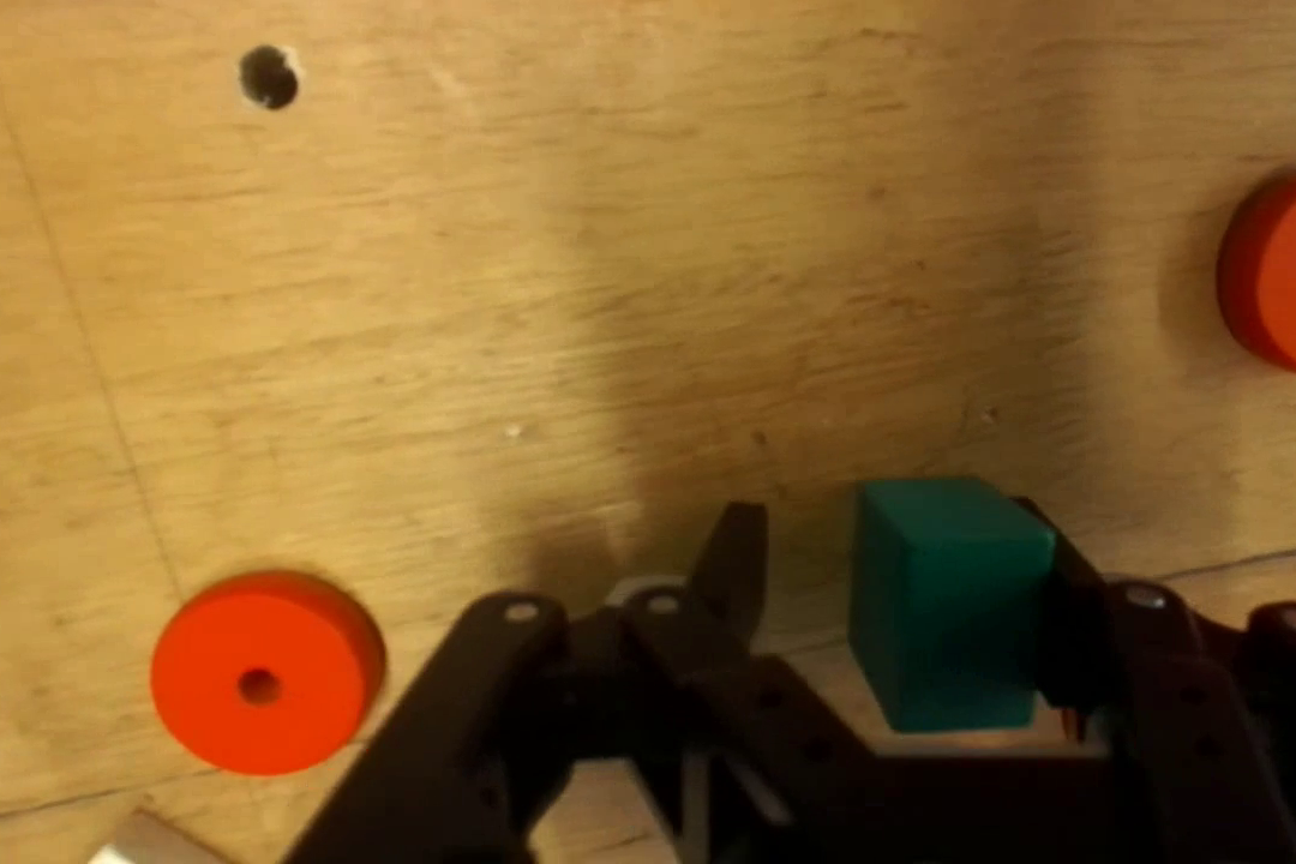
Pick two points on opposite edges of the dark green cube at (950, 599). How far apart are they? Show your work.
Physical size ≈ 4.4 cm
Opposite edges: (940, 732), (961, 479)
Size in the image = √((961 − 940)² + (732 − 479)²) = 254 px
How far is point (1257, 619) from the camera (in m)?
0.119
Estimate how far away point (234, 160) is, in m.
0.142
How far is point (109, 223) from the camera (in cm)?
14.3
